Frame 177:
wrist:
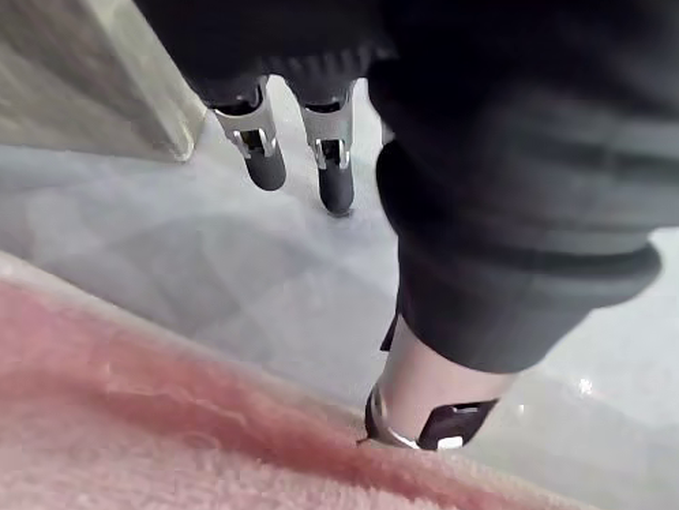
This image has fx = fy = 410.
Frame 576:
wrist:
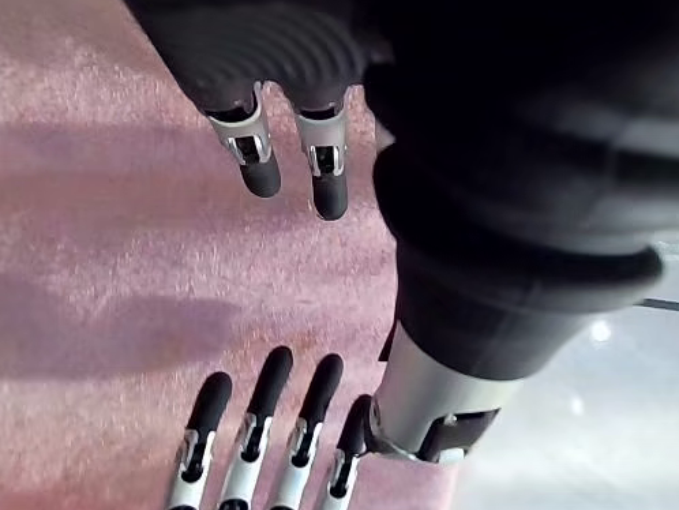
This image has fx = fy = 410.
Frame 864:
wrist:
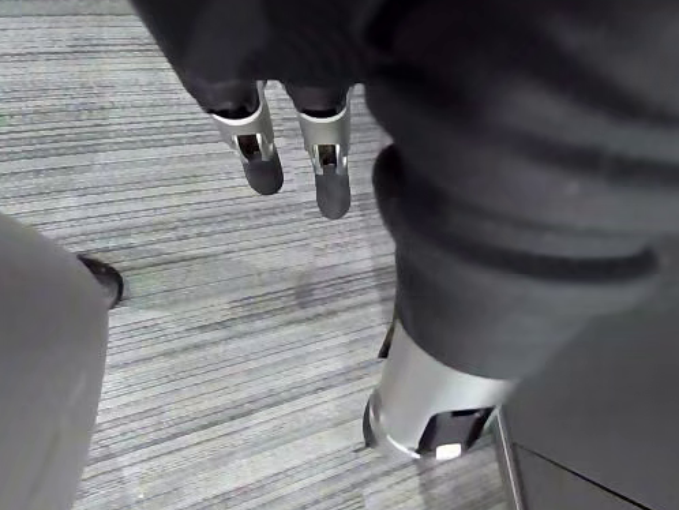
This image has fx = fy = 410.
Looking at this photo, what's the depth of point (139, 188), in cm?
Approximately 56.6 cm.

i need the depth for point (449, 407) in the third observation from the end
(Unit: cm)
Approximately 8.7 cm.

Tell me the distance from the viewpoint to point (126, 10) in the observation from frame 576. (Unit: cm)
Approximately 22.8 cm.

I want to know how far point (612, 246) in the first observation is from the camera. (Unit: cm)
Approximately 5.8 cm.

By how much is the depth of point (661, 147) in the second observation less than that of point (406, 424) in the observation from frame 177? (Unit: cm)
5.1 cm.

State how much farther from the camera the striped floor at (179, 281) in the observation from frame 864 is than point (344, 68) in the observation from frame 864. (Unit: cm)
Approximately 49.3 cm.

